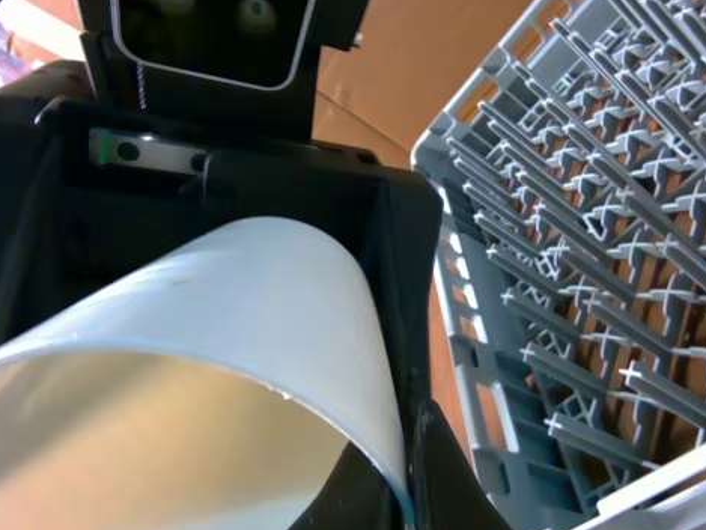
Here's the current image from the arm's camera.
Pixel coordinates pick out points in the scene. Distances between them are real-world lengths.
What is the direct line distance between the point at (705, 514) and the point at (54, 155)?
About 28.9 cm.
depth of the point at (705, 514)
About 21.0 cm.
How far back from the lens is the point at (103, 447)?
About 11.6 cm.
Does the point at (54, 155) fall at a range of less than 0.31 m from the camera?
Yes.
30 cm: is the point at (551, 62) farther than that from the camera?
Yes.
